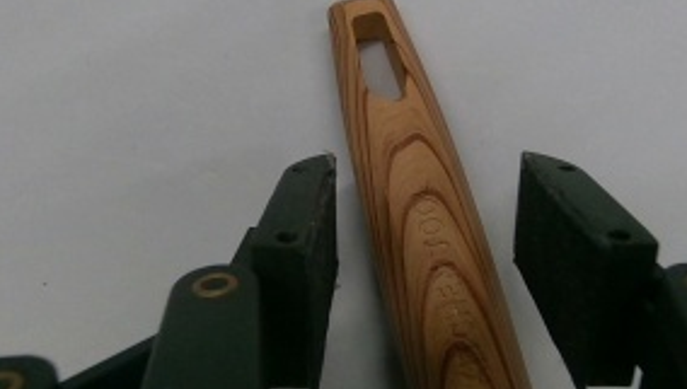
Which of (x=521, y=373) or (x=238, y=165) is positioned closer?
(x=521, y=373)

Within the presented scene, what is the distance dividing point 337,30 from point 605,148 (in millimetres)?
69

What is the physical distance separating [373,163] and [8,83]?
0.305ft

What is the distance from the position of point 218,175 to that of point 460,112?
5.9 centimetres

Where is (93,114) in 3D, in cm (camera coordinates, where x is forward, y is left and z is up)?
(12.8, 6.0, 1.9)

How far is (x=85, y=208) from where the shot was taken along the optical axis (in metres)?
0.124

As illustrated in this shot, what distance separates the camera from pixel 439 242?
0.102 meters

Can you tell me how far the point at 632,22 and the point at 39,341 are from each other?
157mm

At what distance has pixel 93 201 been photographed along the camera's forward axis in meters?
0.124

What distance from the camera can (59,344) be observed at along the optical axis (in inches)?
4.67

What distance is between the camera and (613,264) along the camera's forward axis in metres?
0.067

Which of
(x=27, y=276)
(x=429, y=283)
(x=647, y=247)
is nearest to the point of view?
(x=647, y=247)

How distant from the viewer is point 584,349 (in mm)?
74

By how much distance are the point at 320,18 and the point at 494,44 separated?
0.044 m

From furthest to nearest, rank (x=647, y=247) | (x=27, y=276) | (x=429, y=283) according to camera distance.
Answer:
(x=27, y=276)
(x=429, y=283)
(x=647, y=247)

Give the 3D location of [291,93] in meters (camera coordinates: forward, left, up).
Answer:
(0.126, 0.012, 0.025)

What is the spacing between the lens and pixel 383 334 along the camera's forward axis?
0.114 metres

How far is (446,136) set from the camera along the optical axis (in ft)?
0.359

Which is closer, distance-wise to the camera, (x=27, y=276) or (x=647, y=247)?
(x=647, y=247)

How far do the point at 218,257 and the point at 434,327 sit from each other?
5.1 cm

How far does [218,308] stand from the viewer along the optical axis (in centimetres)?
6.5

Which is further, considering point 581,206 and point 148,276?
point 148,276

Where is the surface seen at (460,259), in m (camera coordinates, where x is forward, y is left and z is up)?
(0.101, -0.023, -0.012)
